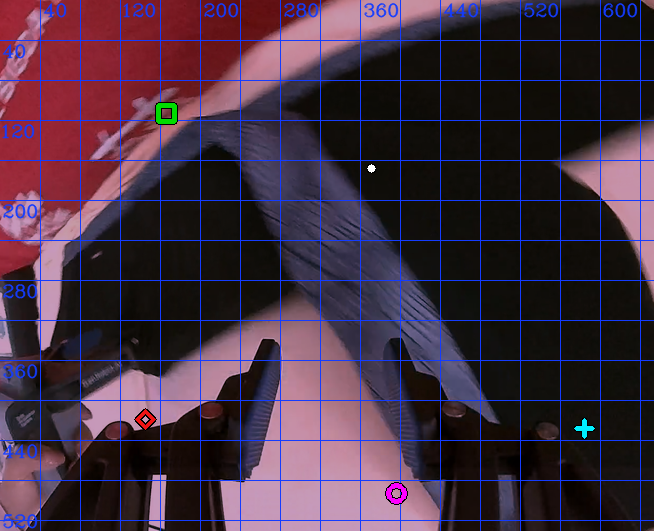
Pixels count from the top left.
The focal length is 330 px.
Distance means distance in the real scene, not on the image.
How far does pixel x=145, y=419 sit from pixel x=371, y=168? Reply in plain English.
I'd say 33.7 centimetres.
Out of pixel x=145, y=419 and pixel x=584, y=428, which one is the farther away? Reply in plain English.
Pixel x=145, y=419 is farther.
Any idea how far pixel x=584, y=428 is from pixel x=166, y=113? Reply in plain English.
It's about 44.3 centimetres.
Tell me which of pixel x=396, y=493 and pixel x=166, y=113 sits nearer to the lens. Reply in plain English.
It looks like pixel x=396, y=493 is nearer.
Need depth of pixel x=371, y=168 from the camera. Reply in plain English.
17.6 centimetres from the camera.
